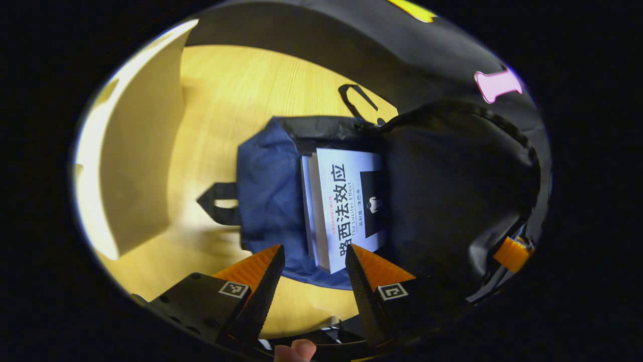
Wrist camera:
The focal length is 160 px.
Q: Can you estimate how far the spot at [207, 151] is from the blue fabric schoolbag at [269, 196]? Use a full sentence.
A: The spot at [207, 151] lies at a distance from the blue fabric schoolbag at [269, 196] of about 4.6 inches.
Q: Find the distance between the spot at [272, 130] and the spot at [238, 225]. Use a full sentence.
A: Measured in 3D, the distance from the spot at [272, 130] to the spot at [238, 225] is 6.2 inches.
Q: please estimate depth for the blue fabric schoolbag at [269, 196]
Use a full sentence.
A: The range from the camera to the blue fabric schoolbag at [269, 196] is 7.6 inches.
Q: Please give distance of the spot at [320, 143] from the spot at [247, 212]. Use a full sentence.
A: A straight line from the spot at [320, 143] to the spot at [247, 212] would be 5.8 inches long.
